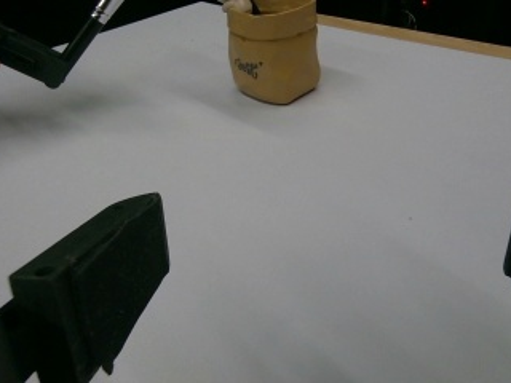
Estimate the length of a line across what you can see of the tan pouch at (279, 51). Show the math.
True span ≈ 7.6 cm
Edges: (229, 53), (315, 50)
Span in pixels = √((315 − 229)² + (53 − 50)²) = 86 px
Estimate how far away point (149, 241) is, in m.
0.078
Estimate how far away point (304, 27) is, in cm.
27.7
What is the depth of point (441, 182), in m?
0.221
